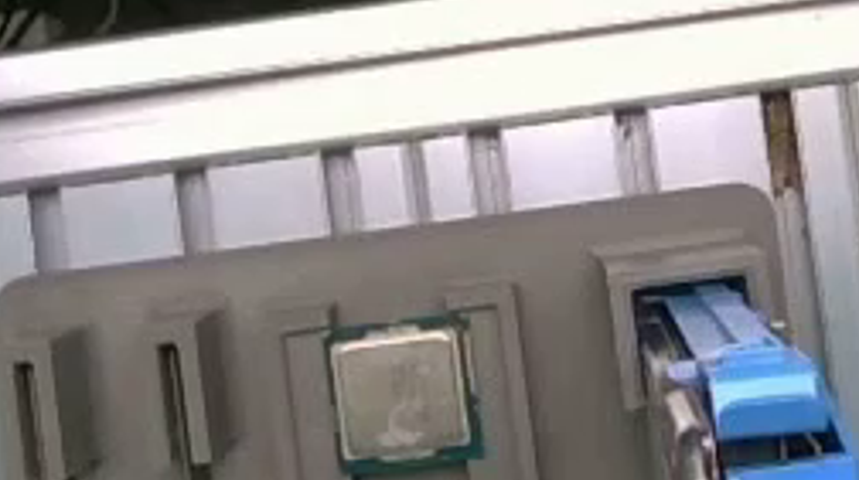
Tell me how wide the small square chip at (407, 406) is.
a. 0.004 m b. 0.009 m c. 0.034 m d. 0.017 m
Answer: c. 0.034 m
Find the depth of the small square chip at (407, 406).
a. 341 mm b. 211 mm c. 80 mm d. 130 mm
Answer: a. 341 mm
